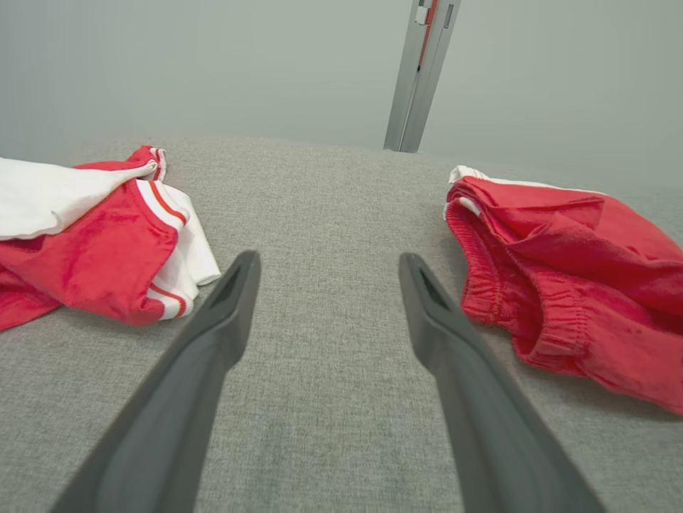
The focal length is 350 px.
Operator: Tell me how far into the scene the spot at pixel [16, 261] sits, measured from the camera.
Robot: It's roughly 16.5 cm from the lens.
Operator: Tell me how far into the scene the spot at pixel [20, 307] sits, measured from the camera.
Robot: It's roughly 17.4 cm from the lens.
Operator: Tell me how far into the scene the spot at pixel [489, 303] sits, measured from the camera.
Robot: It's roughly 19.2 cm from the lens.
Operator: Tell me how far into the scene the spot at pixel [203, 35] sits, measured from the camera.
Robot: It's roughly 57.7 cm from the lens.
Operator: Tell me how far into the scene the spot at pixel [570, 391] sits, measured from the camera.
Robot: It's roughly 18.5 cm from the lens.
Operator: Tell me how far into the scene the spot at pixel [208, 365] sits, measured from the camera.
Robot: It's roughly 6.9 cm from the lens.
